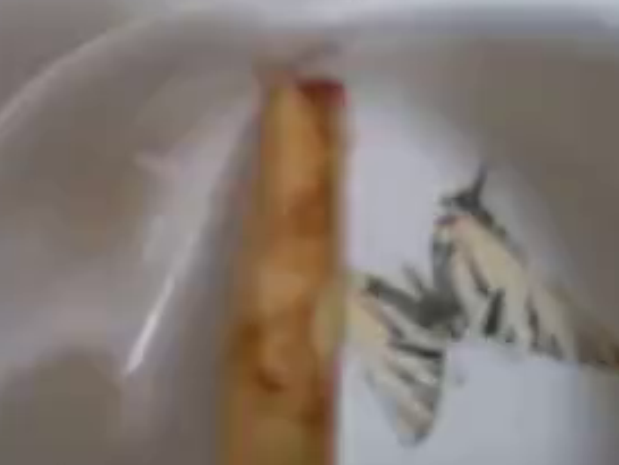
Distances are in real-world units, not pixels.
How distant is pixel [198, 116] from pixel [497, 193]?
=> 2 inches
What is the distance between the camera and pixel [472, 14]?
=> 5 inches
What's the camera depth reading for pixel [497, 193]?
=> 6 inches
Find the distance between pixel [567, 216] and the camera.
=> 6 inches
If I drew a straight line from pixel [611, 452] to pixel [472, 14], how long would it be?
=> 3 inches
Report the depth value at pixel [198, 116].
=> 6 inches
